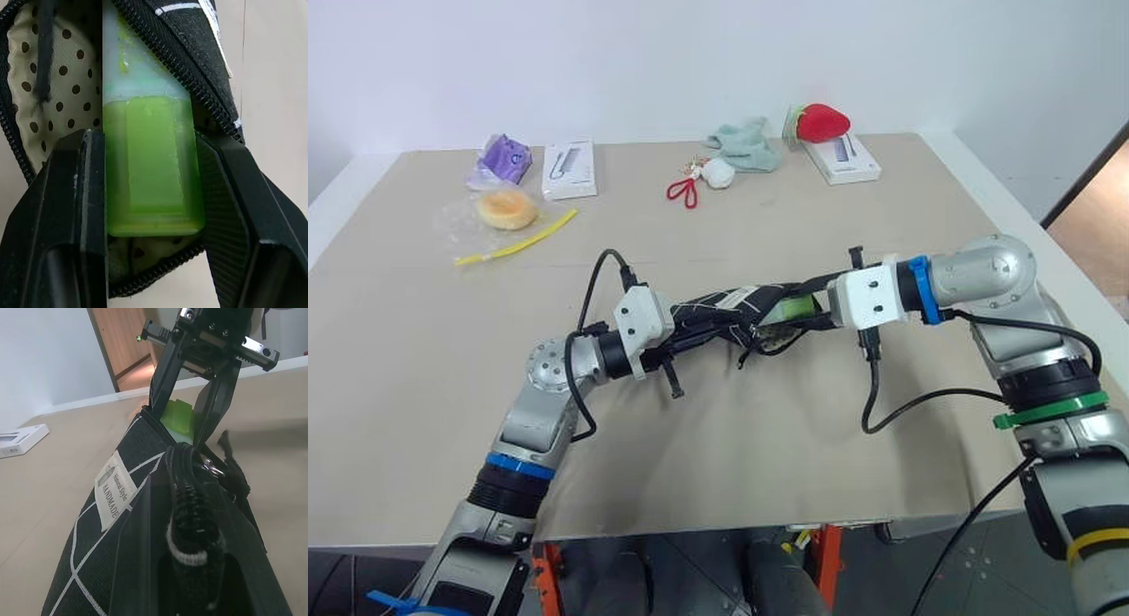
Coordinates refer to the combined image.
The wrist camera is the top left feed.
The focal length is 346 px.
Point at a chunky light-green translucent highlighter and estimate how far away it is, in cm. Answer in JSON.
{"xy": [146, 155], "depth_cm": 8.5}
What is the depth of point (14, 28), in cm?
10.5
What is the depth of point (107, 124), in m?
0.092
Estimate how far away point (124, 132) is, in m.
0.088
